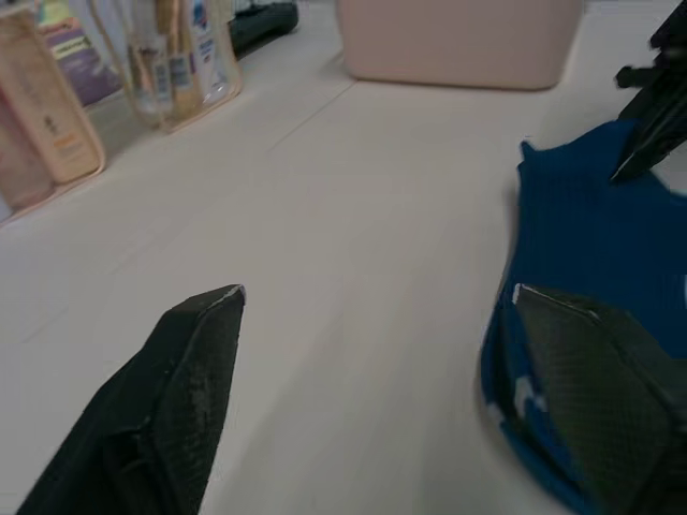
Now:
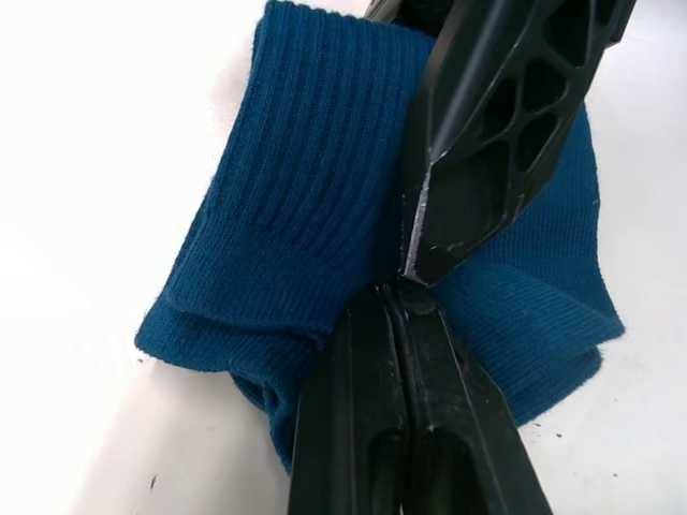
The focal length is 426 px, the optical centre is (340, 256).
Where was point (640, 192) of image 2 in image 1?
out of view
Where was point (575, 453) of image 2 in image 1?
out of view
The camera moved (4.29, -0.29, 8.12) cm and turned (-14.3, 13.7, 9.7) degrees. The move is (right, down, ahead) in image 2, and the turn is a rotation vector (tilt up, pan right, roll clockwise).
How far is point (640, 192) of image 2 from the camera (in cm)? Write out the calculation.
In image 1: out of view, so can't triangulate
Estimated depth ~ 12.3 cm
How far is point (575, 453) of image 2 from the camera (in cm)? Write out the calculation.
In image 1: out of view, so can't triangulate
Estimated depth ~ 10.3 cm
